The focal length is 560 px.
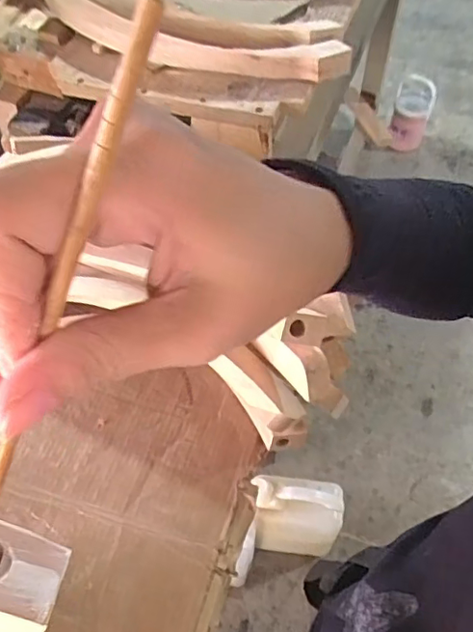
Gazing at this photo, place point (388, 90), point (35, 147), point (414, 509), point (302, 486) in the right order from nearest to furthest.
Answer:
point (35, 147) < point (302, 486) < point (414, 509) < point (388, 90)

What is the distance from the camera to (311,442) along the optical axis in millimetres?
1465

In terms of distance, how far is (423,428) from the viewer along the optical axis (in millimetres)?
1482

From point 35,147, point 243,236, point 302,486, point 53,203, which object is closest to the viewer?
point 53,203

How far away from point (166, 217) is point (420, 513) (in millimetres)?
1410

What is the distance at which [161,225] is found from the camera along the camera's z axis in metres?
0.14

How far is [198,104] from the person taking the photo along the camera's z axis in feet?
2.68

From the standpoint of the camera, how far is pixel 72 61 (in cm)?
89.8

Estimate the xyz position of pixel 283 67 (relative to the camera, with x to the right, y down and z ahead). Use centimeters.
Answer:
(6.3, -33.3, 81.0)

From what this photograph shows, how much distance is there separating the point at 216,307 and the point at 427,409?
1.44 meters

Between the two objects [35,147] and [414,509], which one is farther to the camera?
[414,509]

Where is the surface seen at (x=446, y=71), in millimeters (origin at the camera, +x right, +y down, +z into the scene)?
(826, -949, 2376)

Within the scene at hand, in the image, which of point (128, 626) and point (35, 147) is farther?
point (35, 147)

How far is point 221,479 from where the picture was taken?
2.193 feet

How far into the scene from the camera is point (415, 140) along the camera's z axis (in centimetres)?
233.1

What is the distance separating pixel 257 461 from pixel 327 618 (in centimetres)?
24.3

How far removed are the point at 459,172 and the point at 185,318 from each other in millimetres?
2548

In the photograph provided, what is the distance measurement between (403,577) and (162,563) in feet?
1.06

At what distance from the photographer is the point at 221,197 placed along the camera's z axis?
157 mm

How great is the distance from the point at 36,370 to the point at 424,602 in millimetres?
292

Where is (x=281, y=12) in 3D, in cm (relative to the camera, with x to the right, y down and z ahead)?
(7.1, -47.7, 96.0)

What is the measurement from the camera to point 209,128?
836 mm

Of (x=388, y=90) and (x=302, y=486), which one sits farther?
(x=388, y=90)
